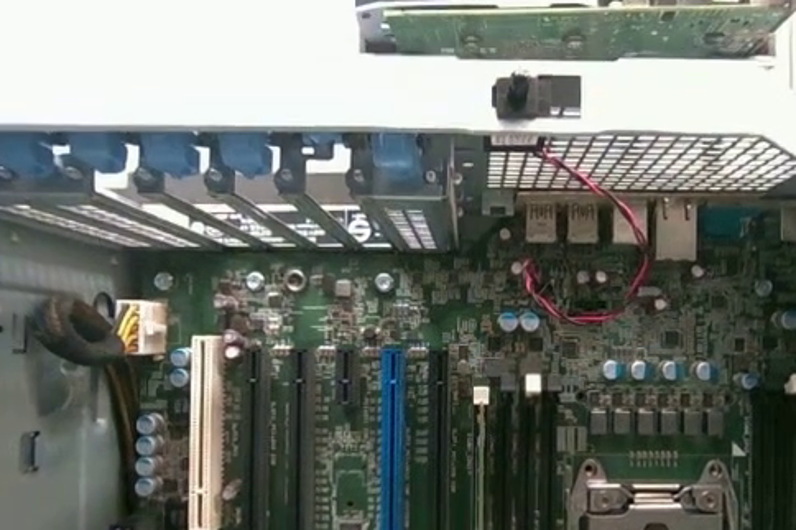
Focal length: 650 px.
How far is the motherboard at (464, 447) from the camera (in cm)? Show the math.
Real span ≈ 27.4 cm
Opposite edges: (139, 473), (752, 424)
Span in the image = √((752 − 139)² + (473 − 424)²) = 615 px
Distance = focal length × real span ÷ span in the image = 650 × 27.4 ÷ 615 = 29.0 cm
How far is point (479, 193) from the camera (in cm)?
26.3
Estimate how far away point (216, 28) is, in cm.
30.9
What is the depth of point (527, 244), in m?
0.292
